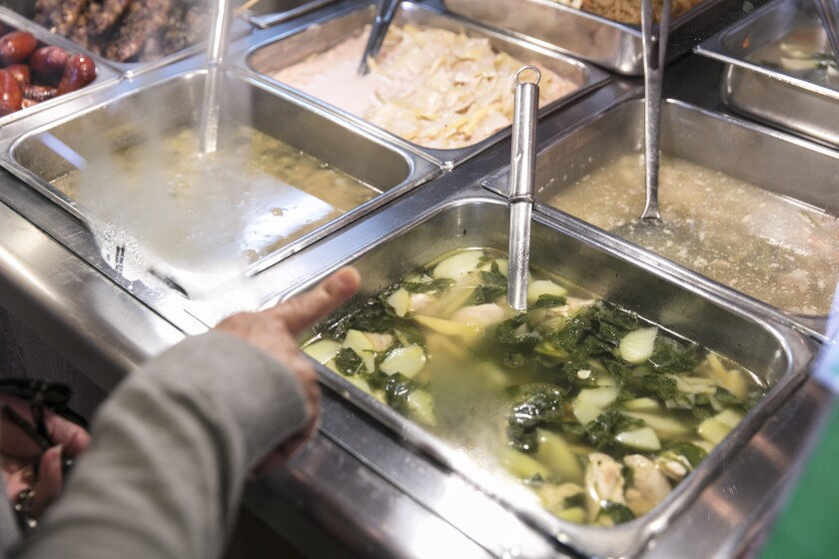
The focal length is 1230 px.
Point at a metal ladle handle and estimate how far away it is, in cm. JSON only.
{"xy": [521, 186], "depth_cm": 105.8}
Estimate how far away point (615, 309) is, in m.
1.063
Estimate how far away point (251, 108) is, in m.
1.332
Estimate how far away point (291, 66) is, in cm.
143.1
